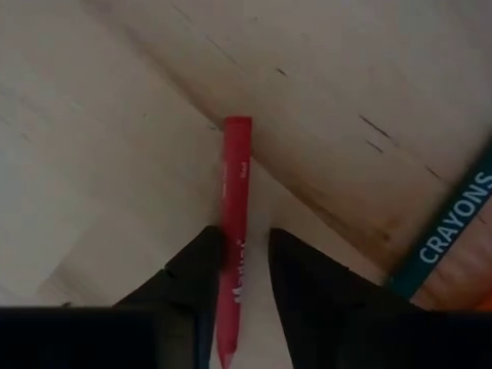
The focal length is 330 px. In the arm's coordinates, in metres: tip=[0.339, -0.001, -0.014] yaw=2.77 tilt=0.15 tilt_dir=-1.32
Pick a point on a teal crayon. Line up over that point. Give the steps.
Teal crayon: at (464, 209)
Spot straight below the gripper: (251, 245)
Gap right in the image ≈ 0.063 m
Gap up in the image ≈ 0.015 m
Image right, in the arm's axes = (cos(yaw), sin(yaw)) = (cos(2.77), sin(2.77)) = (-0.932, 0.363)
Image up, in the arm's axes = (-sin(yaw), cos(yaw)) = (-0.363, -0.932)
Move = gap right × image right + gap up × image up = 0.063 × (-0.932, 0.363) + 0.015 × (-0.363, -0.932) = (-0.064, 0.009) m
Target = tip + move = (0.339, -0.001) + (-0.064, 0.009) = (0.275, 0.008) m
Distance to move = √((-0.064)² + 0.009²) = 0.065 m
Lined up to begin with (within 0.02 m)? 0.065 ≥ 0.02, so no
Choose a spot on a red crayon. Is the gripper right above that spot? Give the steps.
Red crayon: at (235, 195)
Spot straight below the gripper: (251, 245)
Gap right in the image ≈ -0.005 m
Gap up in the image ≈ 0.019 m
Image right, in the arm's axes = (cos(yaw), sin(yaw)) = (cos(2.77), sin(2.77)) = (-0.932, 0.363)
Image up, in the arm's axes = (-sin(yaw), cos(yaw)) = (-0.363, -0.932)
Move = gap right × image right + gap up × image up = -0.005 × (-0.932, 0.363) + 0.019 × (-0.363, -0.932) = (-0.002, -0.020) m
Target = tip + move = (0.339, -0.001) + (-0.002, -0.020) = (0.337, -0.021) m
Distance to move = √((-0.002)² + (-0.020)²) = 0.02010 m
Lined up (within 0.02 m)? 0.02010 ≥ 0.02, so no
